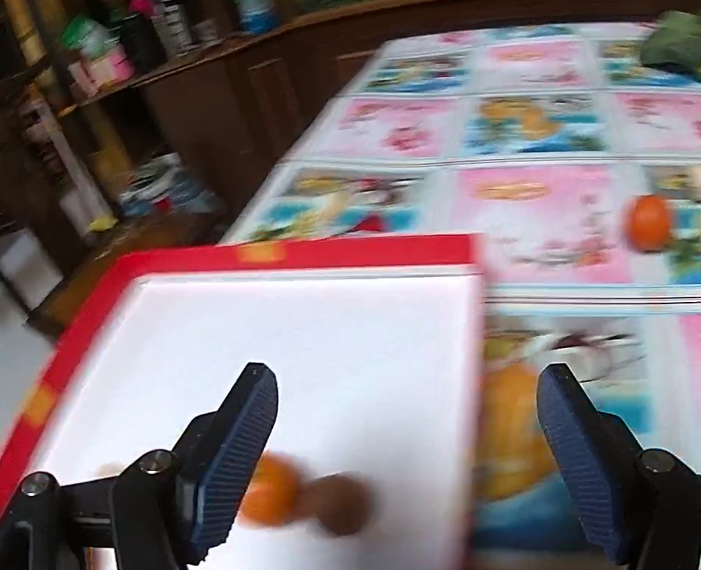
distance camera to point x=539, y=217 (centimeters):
28.7
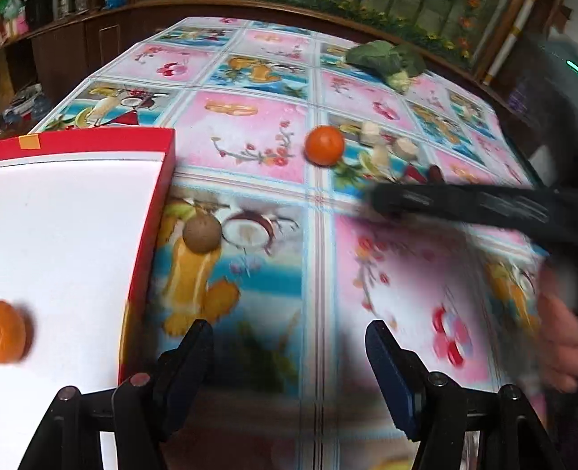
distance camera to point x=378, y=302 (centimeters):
16.5
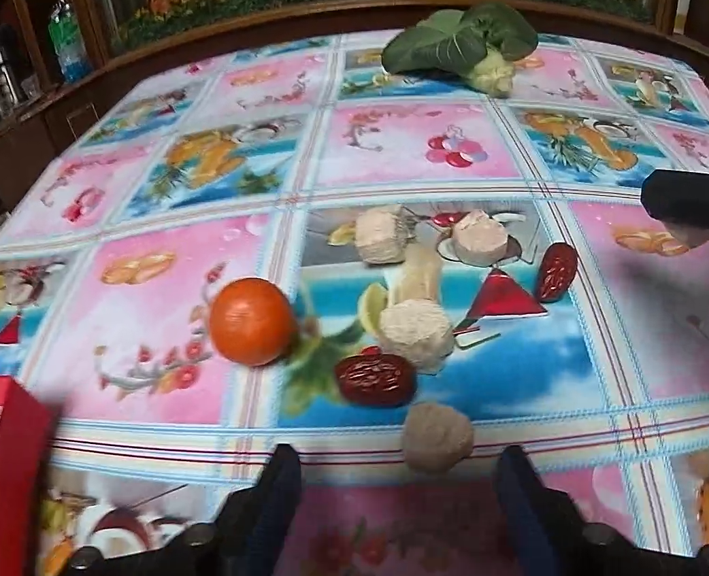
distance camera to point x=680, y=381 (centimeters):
13.3
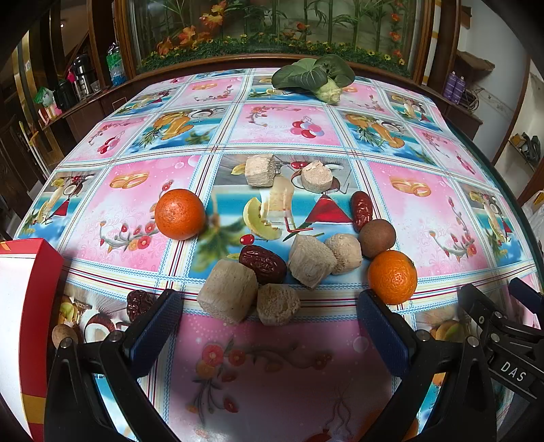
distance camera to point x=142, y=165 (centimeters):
19.3
